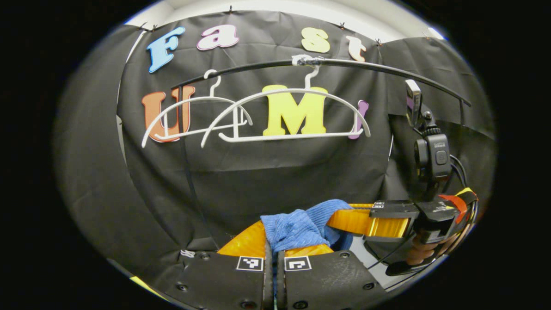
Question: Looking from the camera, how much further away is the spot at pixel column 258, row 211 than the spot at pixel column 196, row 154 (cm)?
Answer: 16.2 centimetres

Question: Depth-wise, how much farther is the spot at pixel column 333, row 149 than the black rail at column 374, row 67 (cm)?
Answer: 60.6 centimetres

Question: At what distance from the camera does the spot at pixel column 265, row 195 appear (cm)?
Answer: 75.4 centimetres

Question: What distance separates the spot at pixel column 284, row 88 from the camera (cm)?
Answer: 63.1 centimetres

